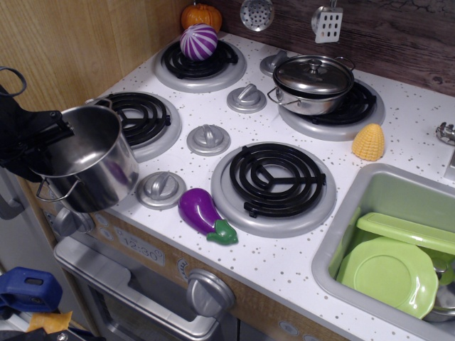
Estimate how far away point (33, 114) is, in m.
0.396
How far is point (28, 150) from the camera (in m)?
0.400
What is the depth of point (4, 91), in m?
0.386
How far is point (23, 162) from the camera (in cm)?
42.2
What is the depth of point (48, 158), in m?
0.413
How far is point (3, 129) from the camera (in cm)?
36.7
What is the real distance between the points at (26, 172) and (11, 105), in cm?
6.7
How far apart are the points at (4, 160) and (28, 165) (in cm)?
3.3
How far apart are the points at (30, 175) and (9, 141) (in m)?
0.054
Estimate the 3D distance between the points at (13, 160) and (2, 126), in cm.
4.5
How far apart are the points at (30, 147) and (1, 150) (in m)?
0.027
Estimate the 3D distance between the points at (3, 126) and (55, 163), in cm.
7.1
